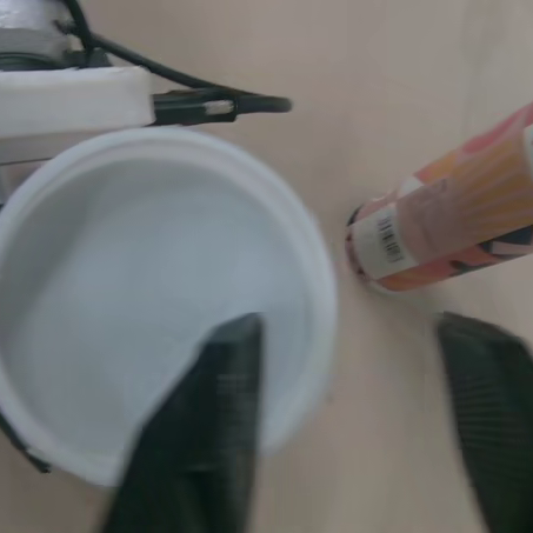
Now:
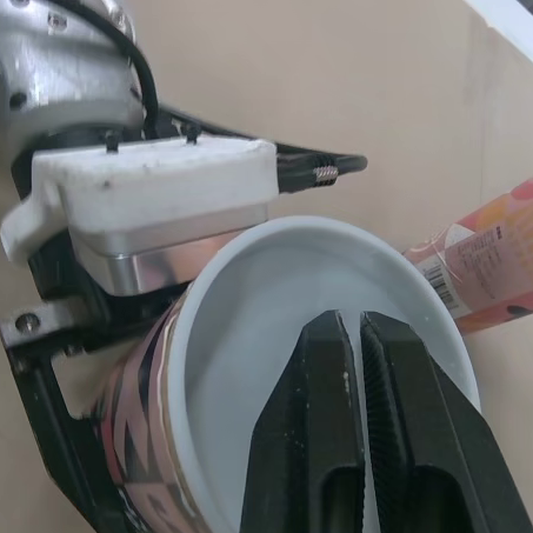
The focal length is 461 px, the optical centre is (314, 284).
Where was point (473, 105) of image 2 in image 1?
[466, 52]
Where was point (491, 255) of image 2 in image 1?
[435, 209]
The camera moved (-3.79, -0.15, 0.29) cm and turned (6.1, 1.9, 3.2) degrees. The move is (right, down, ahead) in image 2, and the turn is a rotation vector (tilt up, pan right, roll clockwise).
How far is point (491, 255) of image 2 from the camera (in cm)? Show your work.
Same point in image 1: (435, 209)
Lens distortion: small
Without the rotation = (435, 209) rotated by (-6.1, -1.9, -3.2) degrees = (415, 253)
Disparity in x = 415 - 491 = -76 px
Pixels from centre = 415 - 314 = 101 px
Depth = (focal length × move right - pixels from centre × move ahead) / disparity = (461 × (-3.79) - 101 × 0.29) / (-76) = (-1747.19 - 29.29) / (-76) = -1776.48 / (-76) = 23.4 cm
